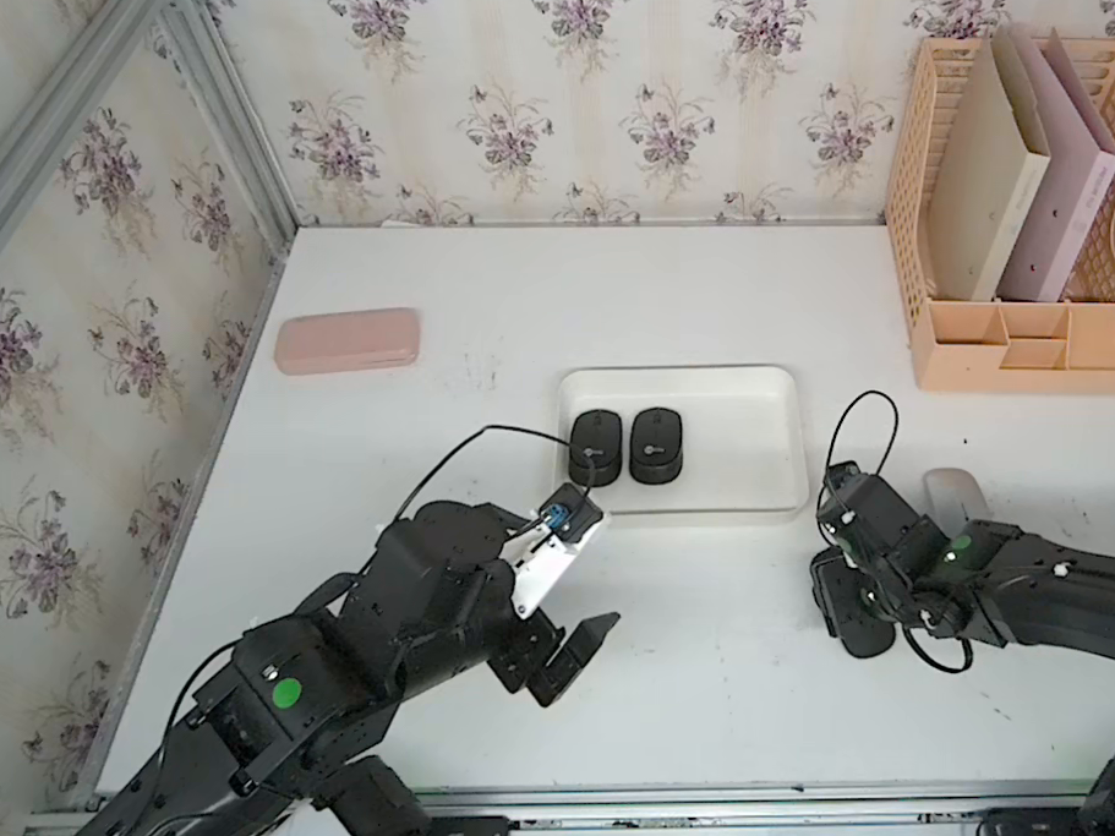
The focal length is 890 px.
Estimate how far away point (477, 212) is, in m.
1.25
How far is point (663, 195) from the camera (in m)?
1.24
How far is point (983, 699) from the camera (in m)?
0.84
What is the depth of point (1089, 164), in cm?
88.6
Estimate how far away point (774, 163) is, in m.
1.21
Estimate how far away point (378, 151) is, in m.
1.18
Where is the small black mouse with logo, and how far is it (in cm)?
(597, 444), 97.9 cm
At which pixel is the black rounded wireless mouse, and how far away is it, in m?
(655, 443), 0.970 m
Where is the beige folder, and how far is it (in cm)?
(989, 151), 102.5 cm
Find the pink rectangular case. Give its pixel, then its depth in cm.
(364, 339), 107.9 cm
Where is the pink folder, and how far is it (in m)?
(1085, 157), 0.894 m
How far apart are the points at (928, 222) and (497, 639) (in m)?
0.85
